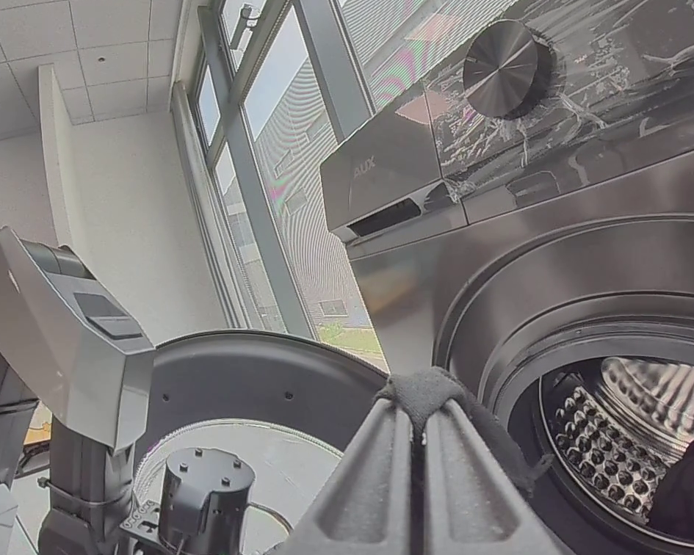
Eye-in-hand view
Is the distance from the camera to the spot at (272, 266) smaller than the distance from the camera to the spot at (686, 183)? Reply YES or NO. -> NO
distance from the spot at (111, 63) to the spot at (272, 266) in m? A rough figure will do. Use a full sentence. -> From the spot at (111, 63) to the spot at (272, 266) it is 2.4 m.
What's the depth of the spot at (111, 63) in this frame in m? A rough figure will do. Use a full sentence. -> Measured from the camera, the spot at (111, 63) is 2.9 m away.
